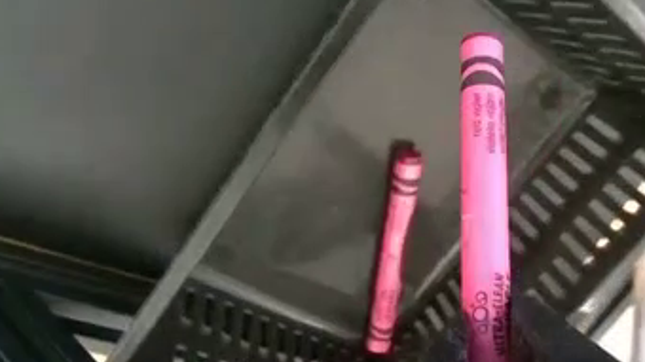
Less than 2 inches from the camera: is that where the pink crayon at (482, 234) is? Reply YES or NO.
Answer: NO
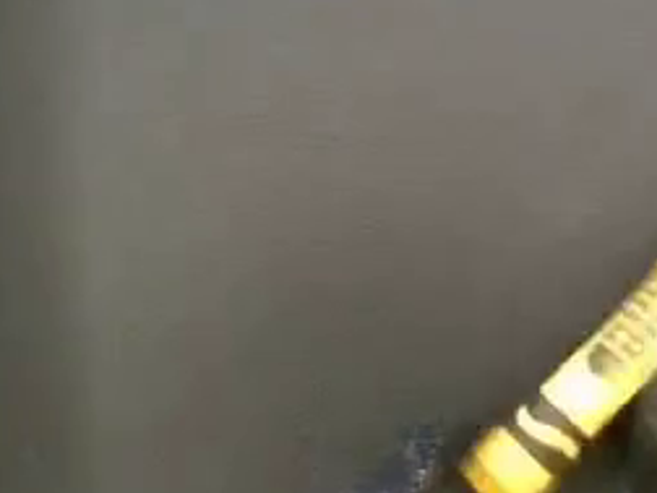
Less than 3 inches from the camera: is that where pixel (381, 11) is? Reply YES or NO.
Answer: NO
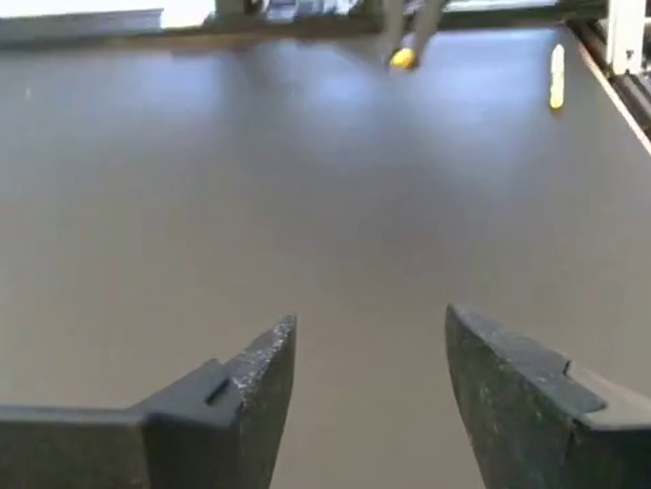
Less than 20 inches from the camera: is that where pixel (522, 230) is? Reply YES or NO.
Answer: YES
